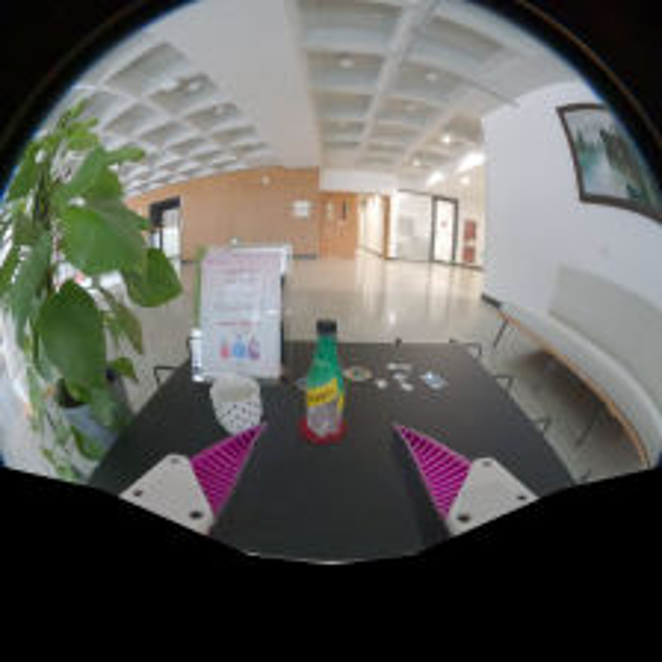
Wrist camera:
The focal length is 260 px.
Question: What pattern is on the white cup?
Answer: dark spots

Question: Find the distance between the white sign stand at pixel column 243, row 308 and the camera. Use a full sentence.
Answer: Along the camera's viewing axis, the white sign stand at pixel column 243, row 308 is 0.58 m out.

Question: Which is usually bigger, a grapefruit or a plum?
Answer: a grapefruit

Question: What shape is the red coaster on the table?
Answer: round

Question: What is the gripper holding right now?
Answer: nothing

